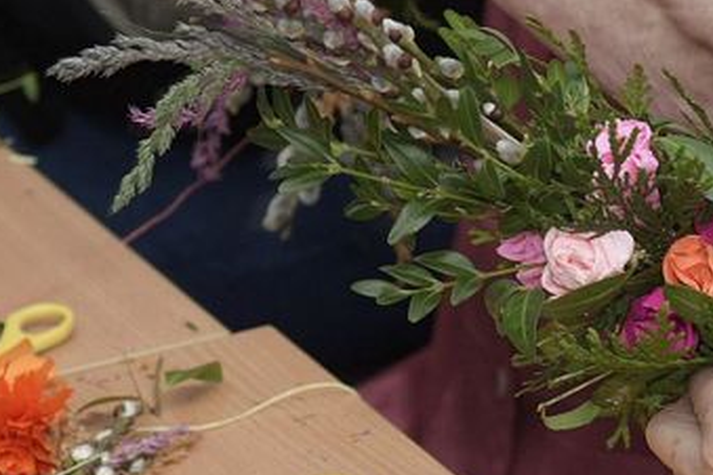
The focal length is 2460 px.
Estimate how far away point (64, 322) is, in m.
1.370
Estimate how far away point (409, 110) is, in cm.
114.1
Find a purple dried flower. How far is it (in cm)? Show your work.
Location: (215, 131)
Opposite edges: (200, 175), (238, 72)
Span in pixels = sqrt((238 - 200)^2 + (175 - 72)^2) = 110 px
Real span: about 7.1 cm
Depth = focal length * real span / span in pixels = 2460 * 7.1 / 110 = 158.8 cm
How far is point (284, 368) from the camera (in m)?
1.332
